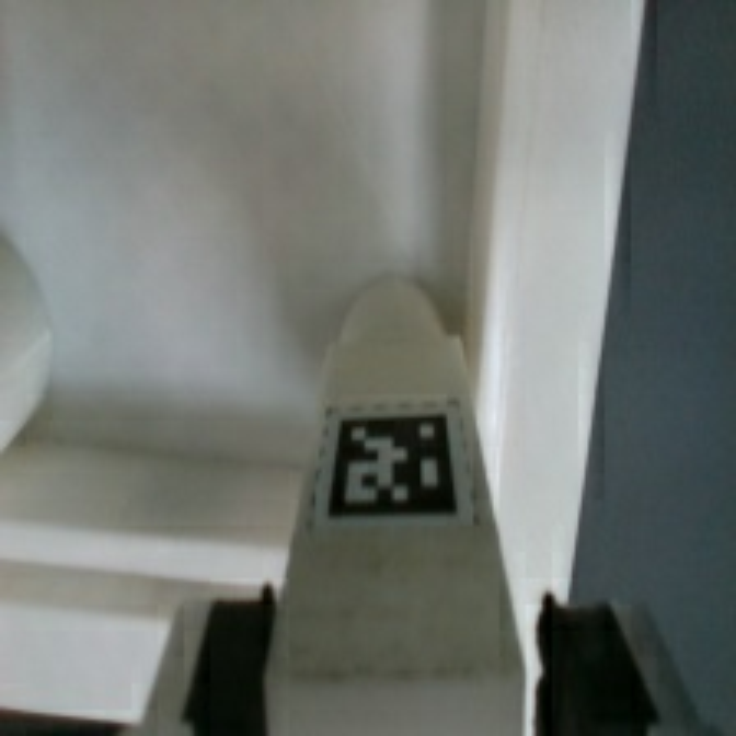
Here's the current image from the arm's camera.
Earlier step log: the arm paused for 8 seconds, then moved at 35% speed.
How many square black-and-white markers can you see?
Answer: There is one square marker.
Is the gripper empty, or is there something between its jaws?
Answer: There is a pale, tapered object between its jaws.
what depth is pixel x=678, y=399 at
In millimeters, please.
Answer: 155 mm.
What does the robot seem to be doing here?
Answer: Holding a tool inside a white recess
How far is the spot at x=402, y=494 from where the picture was taken (millimeters)?
Answer: 85 mm.
Can you measure the spot at x=402, y=494 to pixel x=221, y=261 (millimeters)?
Answer: 84 mm.
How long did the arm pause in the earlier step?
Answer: 8 seconds
